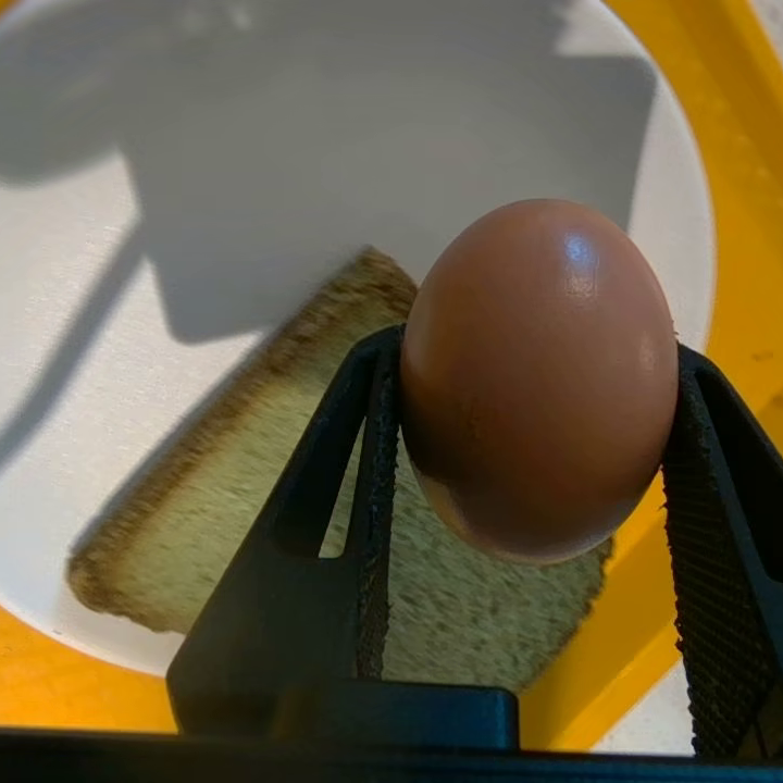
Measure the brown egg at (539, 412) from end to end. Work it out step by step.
True span ≈ 5.5 cm
Edges: (539, 200), (539, 561)
Span in the image = 561 − 200 = 361 px
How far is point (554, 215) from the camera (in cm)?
10.1
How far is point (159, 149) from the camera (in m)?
0.132
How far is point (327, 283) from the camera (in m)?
0.158
